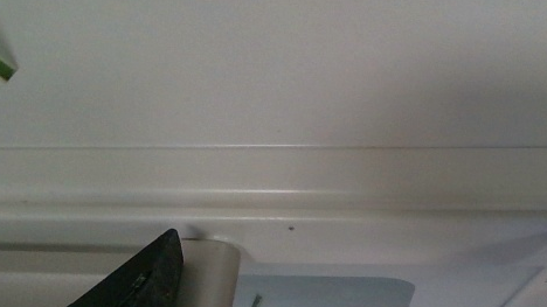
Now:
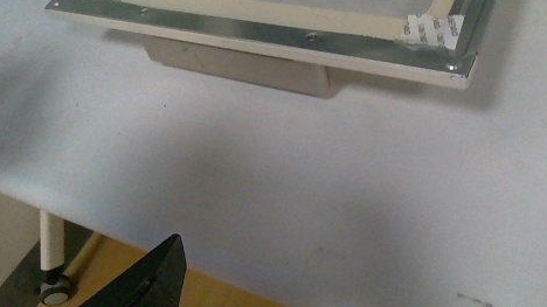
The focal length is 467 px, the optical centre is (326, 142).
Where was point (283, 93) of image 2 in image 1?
out of view
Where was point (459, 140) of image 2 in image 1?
out of view
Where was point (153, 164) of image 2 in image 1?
out of view
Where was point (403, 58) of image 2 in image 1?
out of view
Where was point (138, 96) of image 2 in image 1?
out of view
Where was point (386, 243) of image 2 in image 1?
out of view
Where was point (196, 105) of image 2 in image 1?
out of view
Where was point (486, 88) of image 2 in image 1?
out of view
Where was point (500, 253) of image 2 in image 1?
out of view
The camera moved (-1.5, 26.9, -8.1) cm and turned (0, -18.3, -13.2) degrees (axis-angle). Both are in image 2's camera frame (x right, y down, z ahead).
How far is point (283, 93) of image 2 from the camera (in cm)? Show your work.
Same point in image 1: out of view, so can't triangulate
Depth ≈ 28.6 cm
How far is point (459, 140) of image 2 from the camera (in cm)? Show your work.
Same point in image 1: out of view, so can't triangulate
Depth ≈ 24.1 cm
